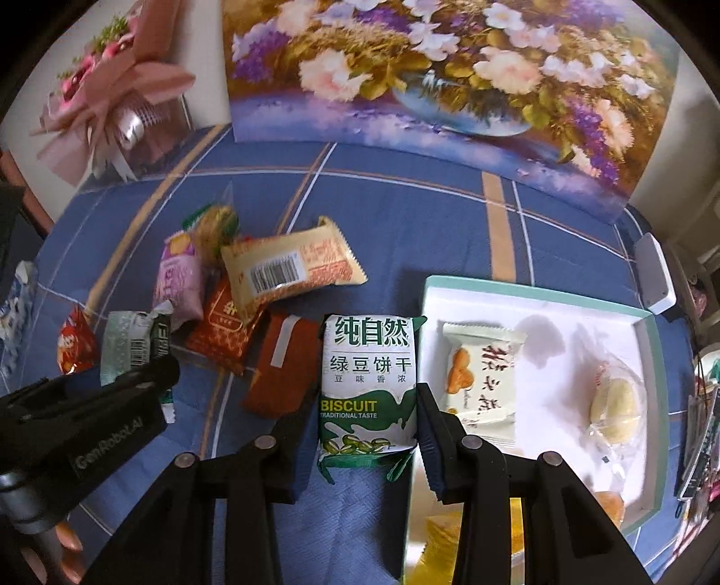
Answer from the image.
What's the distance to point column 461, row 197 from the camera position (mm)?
Around 275 millimeters

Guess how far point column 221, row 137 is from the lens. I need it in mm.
Around 339 millimeters

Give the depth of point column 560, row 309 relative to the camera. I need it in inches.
Around 8.3 inches

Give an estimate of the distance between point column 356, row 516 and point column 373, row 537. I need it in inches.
Around 0.8 inches

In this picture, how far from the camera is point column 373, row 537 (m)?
Around 0.145 meters

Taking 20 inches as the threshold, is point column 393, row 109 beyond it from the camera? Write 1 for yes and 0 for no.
0

